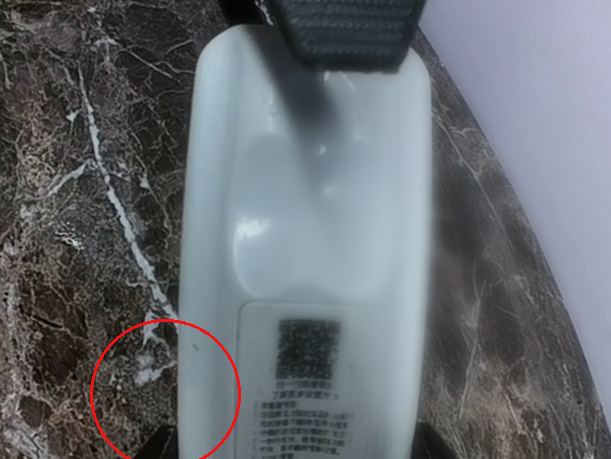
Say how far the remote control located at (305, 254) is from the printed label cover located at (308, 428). 3.1cm
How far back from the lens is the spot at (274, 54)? 7.9cm
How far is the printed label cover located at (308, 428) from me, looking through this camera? 7.6cm
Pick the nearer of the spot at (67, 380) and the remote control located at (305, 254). the remote control located at (305, 254)
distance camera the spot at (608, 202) 49.7cm
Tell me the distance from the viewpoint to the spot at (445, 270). 41.5cm
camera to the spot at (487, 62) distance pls 62.3cm
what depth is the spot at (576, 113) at 52.2cm
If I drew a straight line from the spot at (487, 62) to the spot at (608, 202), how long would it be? 27.5cm
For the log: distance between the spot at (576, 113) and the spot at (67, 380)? 62.1cm
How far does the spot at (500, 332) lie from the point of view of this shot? 42.0cm
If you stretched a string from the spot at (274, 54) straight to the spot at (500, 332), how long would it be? 41.7cm
